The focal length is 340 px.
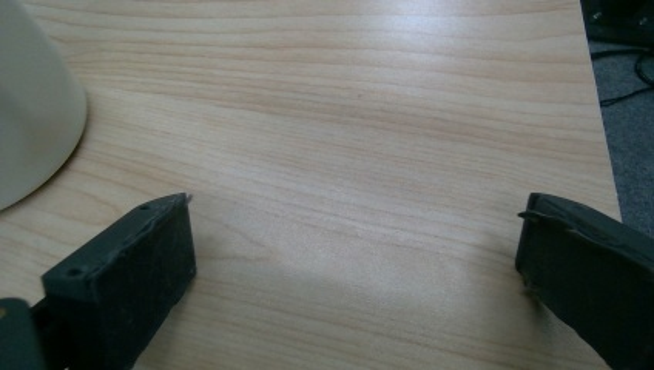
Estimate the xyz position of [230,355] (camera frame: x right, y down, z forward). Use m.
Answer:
(-0.025, 0.045, 0.088)

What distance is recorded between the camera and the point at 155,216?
7.0 cm

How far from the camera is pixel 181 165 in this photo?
0.11 meters

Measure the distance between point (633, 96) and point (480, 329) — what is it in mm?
1324

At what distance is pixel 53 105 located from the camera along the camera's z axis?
106 millimetres

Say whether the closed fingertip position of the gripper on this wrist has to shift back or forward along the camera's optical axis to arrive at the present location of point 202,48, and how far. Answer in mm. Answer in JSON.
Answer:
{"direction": "forward", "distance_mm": 26}

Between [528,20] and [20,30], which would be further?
[528,20]

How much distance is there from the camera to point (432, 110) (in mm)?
123

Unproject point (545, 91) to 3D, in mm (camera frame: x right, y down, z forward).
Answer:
(83, -35, 126)

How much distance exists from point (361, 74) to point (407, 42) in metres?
0.03

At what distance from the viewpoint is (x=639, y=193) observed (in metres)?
0.88

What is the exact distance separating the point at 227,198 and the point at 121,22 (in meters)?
0.10

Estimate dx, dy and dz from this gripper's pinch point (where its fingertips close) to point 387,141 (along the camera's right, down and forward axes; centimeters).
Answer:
(1.3, -2.2, 0.5)

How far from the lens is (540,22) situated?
0.14 meters

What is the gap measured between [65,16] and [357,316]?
17.6 centimetres

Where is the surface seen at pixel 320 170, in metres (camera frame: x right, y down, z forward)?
(-0.002, -0.005, 0.113)

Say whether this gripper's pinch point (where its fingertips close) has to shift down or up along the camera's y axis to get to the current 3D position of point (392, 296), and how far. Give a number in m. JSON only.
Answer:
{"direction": "down", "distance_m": 0.025}

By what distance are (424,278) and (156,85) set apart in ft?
0.39

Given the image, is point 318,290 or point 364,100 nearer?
point 318,290

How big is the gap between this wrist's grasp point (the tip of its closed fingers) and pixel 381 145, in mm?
23

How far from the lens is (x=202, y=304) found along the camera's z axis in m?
0.09

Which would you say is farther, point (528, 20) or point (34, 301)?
point (528, 20)

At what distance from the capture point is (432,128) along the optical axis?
119 mm

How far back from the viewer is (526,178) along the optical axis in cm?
11.0

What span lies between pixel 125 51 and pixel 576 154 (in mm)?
176
